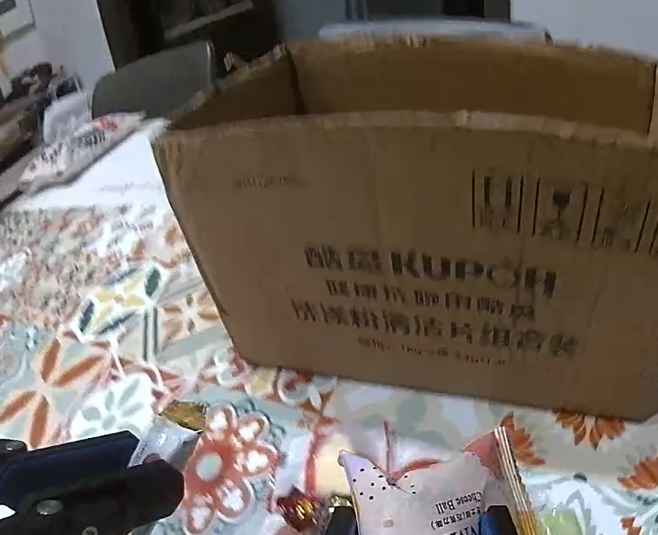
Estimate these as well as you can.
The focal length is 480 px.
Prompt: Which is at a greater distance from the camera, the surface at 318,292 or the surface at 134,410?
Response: the surface at 134,410

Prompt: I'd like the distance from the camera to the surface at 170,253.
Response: 0.420 meters

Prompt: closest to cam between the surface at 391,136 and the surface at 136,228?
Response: the surface at 391,136

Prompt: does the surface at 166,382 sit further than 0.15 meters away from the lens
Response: yes

